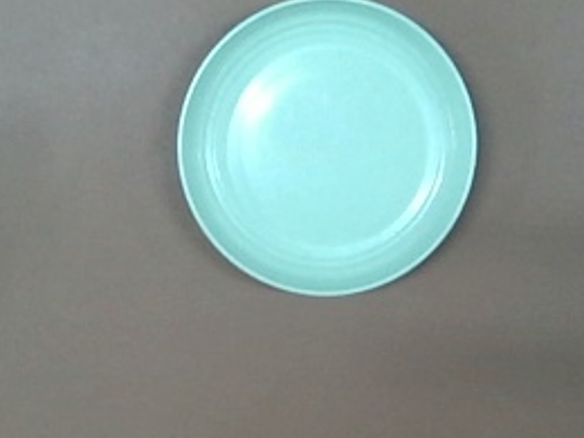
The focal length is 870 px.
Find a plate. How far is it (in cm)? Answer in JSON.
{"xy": [326, 144], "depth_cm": 59.9}
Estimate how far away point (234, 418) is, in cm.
63.8
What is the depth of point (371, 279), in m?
0.595
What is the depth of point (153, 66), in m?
0.602
